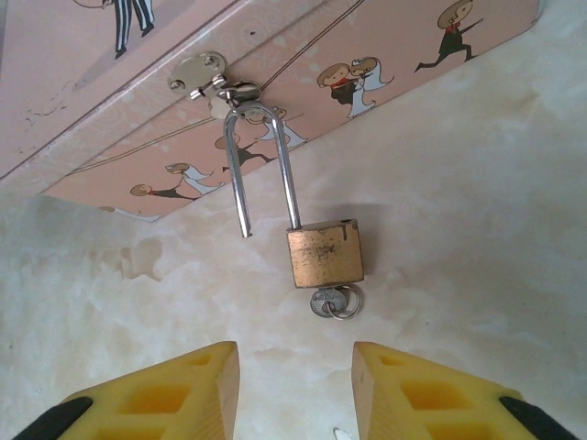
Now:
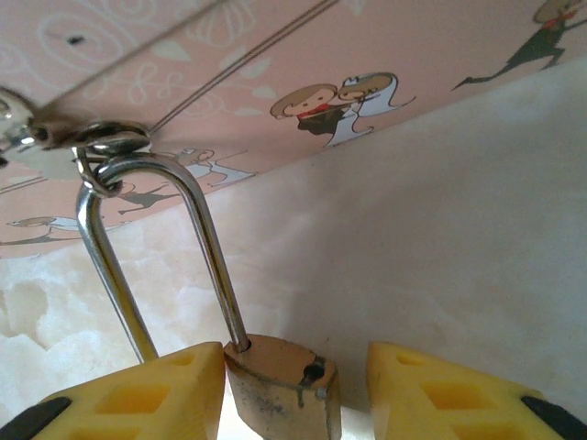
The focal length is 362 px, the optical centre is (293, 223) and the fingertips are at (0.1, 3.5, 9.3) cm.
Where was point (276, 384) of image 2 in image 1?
[330, 228]
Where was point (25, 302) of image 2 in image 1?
[145, 253]
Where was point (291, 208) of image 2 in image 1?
[328, 159]
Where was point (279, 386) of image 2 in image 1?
[332, 228]
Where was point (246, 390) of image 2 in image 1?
[307, 248]
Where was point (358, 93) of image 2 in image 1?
[360, 71]
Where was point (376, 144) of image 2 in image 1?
[377, 117]
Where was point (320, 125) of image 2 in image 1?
[343, 95]
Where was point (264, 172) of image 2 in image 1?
[311, 140]
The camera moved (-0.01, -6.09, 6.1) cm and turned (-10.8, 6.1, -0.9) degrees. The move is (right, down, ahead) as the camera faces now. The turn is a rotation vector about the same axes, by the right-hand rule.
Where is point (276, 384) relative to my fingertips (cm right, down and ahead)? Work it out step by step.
Match in image 1: (330, 228)
Lens distortion: small
Corrected for the turn = (330, 228) rotated by (10.8, -6.1, 0.9) degrees = (292, 159)
Parallax in y = 159 - 384 = -225 px
Pixels from centre = 159 - 223 = -64 px
Depth = (focal length * move down - pixels from centre * move ahead) / parallax = (362 * (-6.09) - (-64) * 6.1) / (-225) = (-2204.58 - (-390.4)) / (-225) = -1814.18 / (-225) = 8.1 cm
Right of the camera = (x - centre x) * depth / focal length = (276 - 293) * 8.1 / 362 = -0.4 cm
Down from the camera = (y - centre y) * depth / focal length = (384 - 223) * 8.1 / 362 = 3.6 cm
From the fingertips = (right, down, depth) - fingertips = (-0.4, 3.6, 8.1) - (0.1, 3.5, 9.3) = (-0.5, 0.1, -1.2) cm
Would closing now pinch that exact spot? yes
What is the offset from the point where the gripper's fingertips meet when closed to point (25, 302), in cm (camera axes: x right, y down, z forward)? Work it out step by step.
Match in image 1: (145, 253)
Lens distortion: small
Corrected for the turn = (145, 253) rotated by (10.8, -6.1, 0.9) degrees = (97, 181)
Parallax in y = 181 - 302 = -121 px
Pixels from centre = 181 - 223 = -42 px
Depth = (focal length * move down - pixels from centre * move ahead) / parallax = (362 * (-6.09) - (-42) * 6.1) / (-121) = (-2204.58 - (-256.2)) / (-121) = -1948.38 / (-121) = 16.1 cm
Right of the camera ≈ -12.1 cm
Down from the camera ≈ 3.5 cm
From the fingertips = (right, down, depth) - fingertips = (-12.1, 3.5, 16.1) - (0.1, 3.5, 9.3) = (-12.2, 0.0, 6.8) cm
Would closing now pinch that exact spot? no
